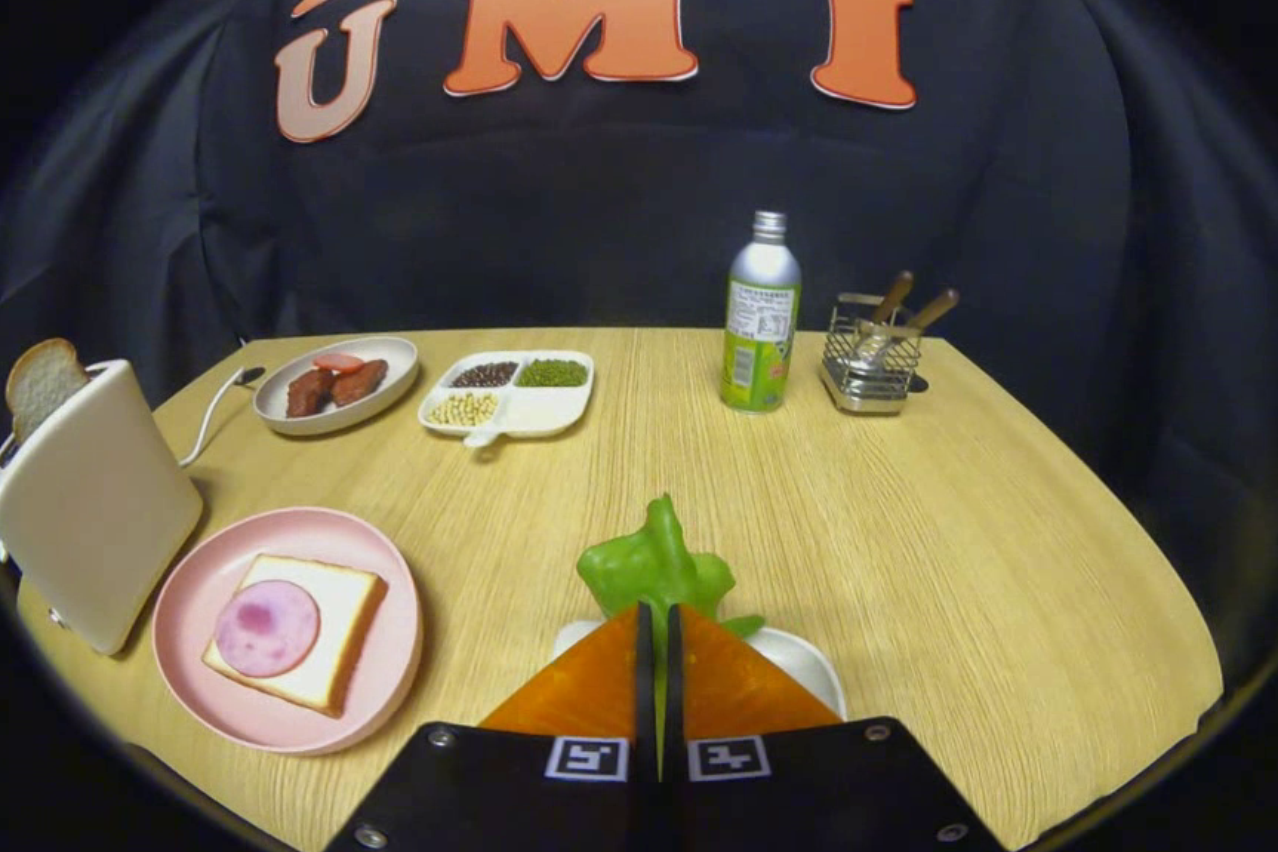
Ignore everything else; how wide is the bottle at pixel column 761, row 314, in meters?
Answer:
I'd estimate 0.063m.
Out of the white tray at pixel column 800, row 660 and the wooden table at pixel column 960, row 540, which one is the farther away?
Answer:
The wooden table is further away.
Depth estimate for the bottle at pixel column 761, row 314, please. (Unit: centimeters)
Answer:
The camera is 39.9cm from the bottle at pixel column 761, row 314.
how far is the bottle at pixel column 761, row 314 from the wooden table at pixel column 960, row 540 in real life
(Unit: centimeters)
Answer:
Just about 26.1cm.
